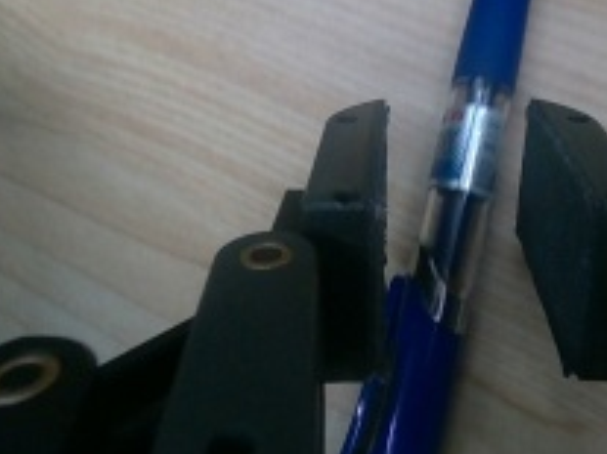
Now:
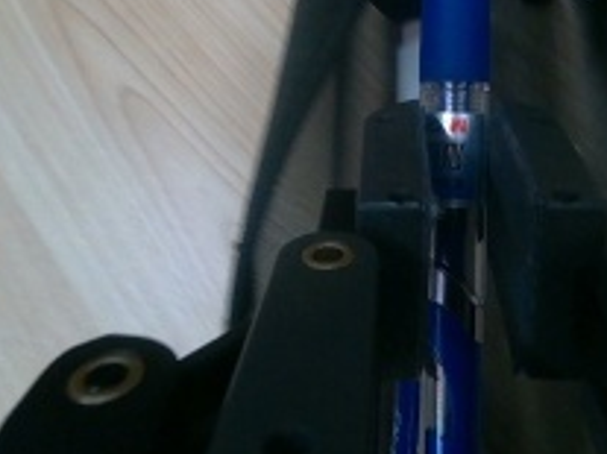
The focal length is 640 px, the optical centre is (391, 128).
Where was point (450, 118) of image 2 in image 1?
moved
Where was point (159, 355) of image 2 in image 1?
on the gripper
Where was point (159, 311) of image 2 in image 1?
out of view
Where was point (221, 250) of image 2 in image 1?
out of view
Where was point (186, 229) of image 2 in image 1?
out of view
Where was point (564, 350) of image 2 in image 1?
on the gripper
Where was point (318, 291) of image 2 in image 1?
on the gripper
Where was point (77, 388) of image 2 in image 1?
on the gripper
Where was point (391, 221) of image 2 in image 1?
on the gripper
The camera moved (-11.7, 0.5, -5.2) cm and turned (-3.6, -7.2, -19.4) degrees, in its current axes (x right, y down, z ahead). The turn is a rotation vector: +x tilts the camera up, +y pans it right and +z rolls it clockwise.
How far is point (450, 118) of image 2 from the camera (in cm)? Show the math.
Match in image 1: it moved, so can't triangulate
Estimated depth ~ 10.7 cm
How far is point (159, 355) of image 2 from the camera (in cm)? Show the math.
Match in image 1: it moves with the camera, so can't triangulate
Estimated depth ~ 6.2 cm
